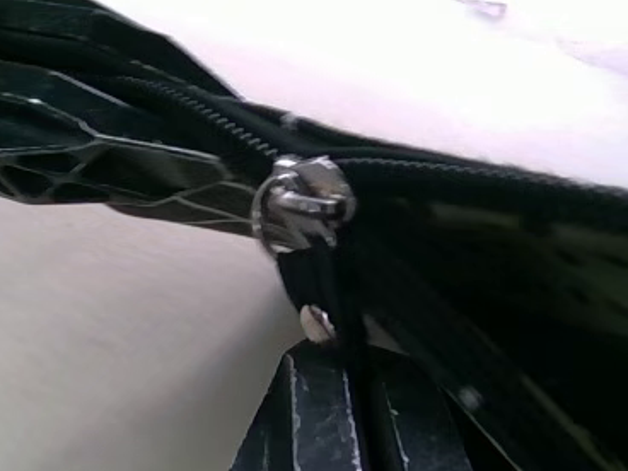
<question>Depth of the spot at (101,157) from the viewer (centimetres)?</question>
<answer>It's roughly 10.4 cm from the lens.</answer>
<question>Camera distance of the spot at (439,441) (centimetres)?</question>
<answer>It's about 6.7 cm away.</answer>
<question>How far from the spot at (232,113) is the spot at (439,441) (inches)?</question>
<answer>Close to 2.0 in.</answer>
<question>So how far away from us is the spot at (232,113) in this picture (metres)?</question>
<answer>That's 0.091 m.</answer>
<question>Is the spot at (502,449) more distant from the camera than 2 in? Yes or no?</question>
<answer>yes</answer>
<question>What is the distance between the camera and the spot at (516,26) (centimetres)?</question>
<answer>Somewhere near 31.5 cm.</answer>
